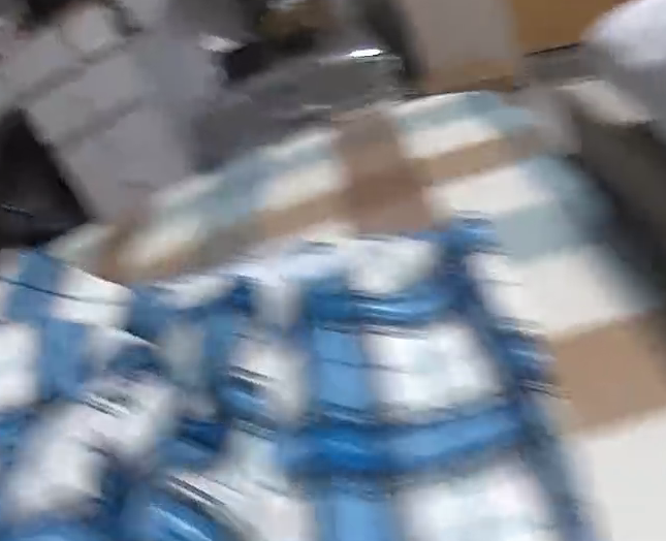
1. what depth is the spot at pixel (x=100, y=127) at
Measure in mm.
1604 millimetres
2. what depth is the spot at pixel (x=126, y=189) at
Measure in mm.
1697 millimetres
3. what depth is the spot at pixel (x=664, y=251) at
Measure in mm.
296 millimetres
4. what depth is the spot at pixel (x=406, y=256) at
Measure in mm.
368 millimetres
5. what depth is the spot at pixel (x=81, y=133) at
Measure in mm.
1604 millimetres
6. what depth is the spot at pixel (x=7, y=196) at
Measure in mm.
1793 millimetres
